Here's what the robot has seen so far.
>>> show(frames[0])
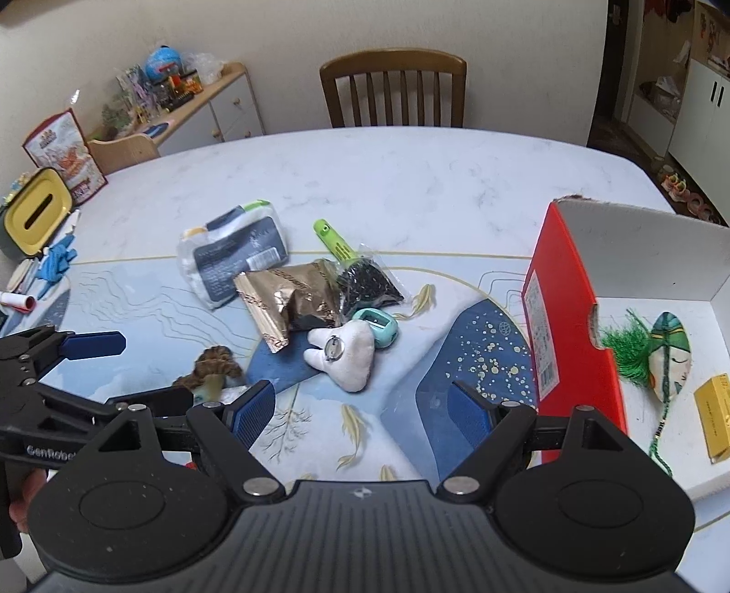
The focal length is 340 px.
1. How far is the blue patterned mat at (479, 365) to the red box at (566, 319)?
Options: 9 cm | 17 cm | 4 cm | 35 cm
9 cm
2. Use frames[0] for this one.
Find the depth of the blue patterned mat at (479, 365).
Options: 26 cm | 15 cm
26 cm
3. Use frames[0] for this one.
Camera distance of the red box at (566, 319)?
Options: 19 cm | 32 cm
19 cm
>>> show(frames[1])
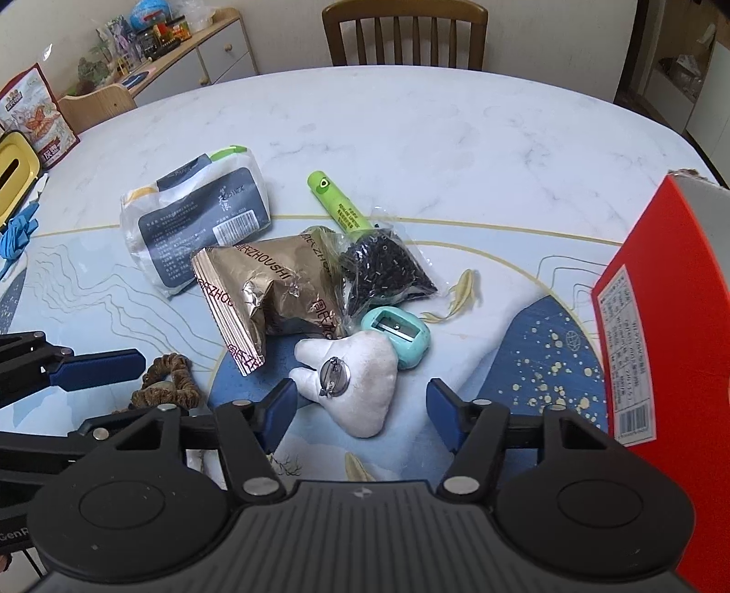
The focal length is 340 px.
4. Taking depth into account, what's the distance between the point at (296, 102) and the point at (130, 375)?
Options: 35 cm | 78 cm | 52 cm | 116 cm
35 cm
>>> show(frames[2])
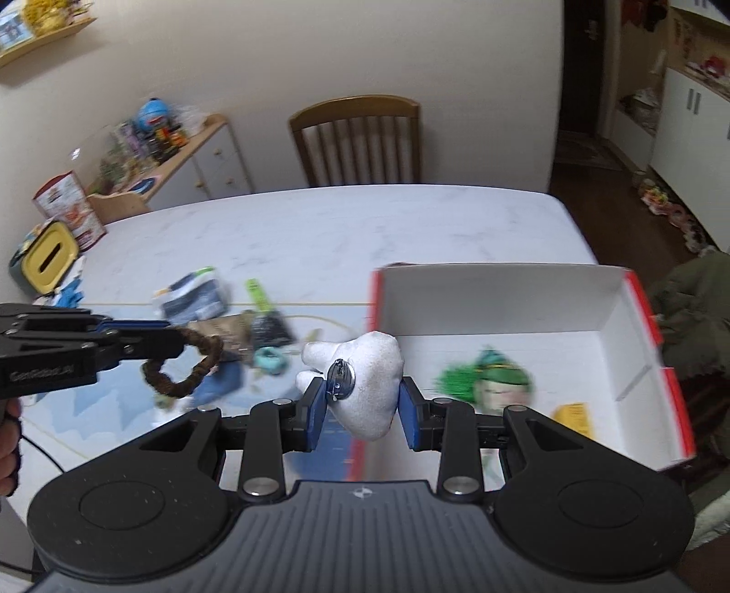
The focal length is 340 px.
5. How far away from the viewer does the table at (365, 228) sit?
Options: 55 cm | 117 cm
55 cm
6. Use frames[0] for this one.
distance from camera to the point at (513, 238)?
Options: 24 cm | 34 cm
34 cm
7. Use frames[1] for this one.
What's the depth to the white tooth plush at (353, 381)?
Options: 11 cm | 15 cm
15 cm
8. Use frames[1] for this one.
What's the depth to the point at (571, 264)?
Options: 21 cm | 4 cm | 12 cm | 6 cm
21 cm
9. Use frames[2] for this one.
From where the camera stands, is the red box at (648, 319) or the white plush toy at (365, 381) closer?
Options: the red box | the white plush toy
the white plush toy
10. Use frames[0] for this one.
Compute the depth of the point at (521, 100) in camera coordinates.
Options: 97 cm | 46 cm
97 cm
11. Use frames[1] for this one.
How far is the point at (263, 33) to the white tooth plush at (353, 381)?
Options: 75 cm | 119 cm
119 cm
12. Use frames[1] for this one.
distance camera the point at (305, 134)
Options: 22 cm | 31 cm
31 cm
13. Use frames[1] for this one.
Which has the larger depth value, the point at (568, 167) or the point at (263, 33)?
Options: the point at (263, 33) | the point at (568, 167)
the point at (263, 33)
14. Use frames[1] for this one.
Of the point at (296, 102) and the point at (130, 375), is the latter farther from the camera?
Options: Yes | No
No
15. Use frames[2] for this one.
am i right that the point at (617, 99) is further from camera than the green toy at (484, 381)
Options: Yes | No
Yes
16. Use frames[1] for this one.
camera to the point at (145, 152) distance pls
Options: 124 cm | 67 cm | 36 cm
36 cm
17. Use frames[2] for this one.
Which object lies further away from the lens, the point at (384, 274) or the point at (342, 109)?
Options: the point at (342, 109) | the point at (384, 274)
the point at (342, 109)
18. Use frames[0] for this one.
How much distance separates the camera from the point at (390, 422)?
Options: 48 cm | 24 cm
24 cm
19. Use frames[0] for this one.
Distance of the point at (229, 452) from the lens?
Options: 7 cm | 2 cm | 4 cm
7 cm
